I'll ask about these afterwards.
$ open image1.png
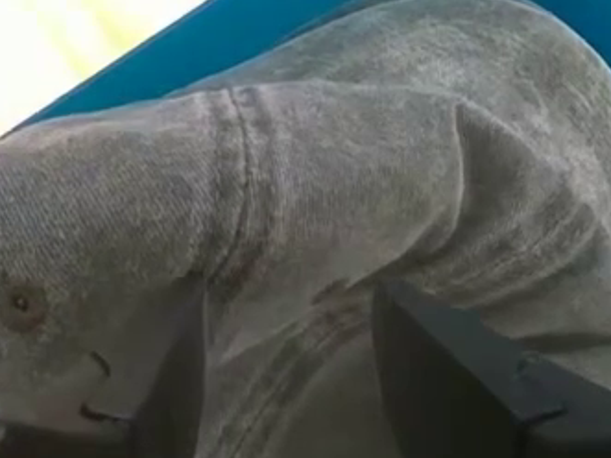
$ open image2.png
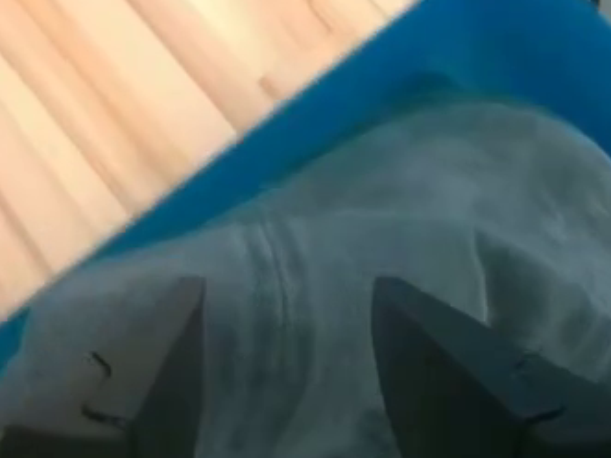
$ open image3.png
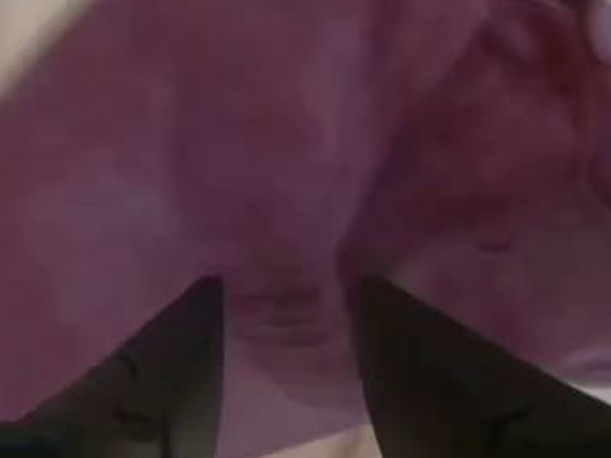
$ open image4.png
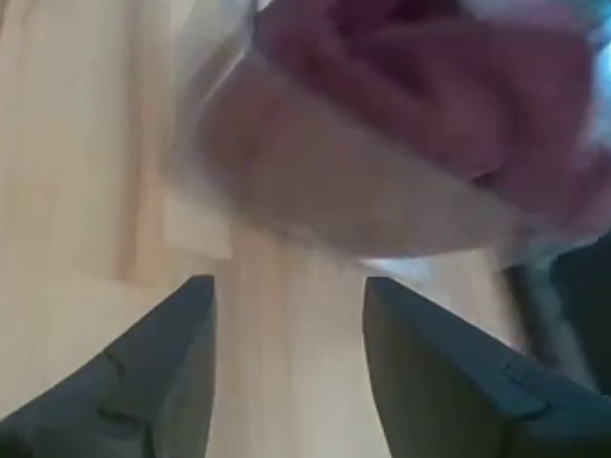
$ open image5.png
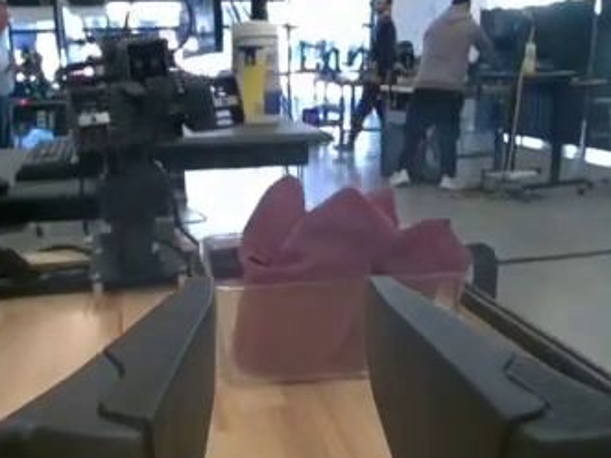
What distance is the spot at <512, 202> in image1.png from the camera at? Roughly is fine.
Along the camera's viewing axis, the spot at <512, 202> in image1.png is 14 cm out.

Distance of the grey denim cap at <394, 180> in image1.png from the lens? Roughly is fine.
From where the picture was taken, the grey denim cap at <394, 180> in image1.png is about 12 cm away.

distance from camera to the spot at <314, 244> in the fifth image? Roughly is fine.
The distance from the camera to the spot at <314, 244> in the fifth image is 53 cm.

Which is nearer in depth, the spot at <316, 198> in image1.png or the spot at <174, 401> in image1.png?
For the spot at <316, 198> in image1.png versus the spot at <174, 401> in image1.png, closer to the camera is the spot at <174, 401> in image1.png.

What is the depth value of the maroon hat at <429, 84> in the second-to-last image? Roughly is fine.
The distance between the camera and the maroon hat at <429, 84> in the second-to-last image comes out to 27 cm.

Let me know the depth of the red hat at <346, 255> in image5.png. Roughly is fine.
The image puts the red hat at <346, 255> in image5.png at a depth of 53 cm.

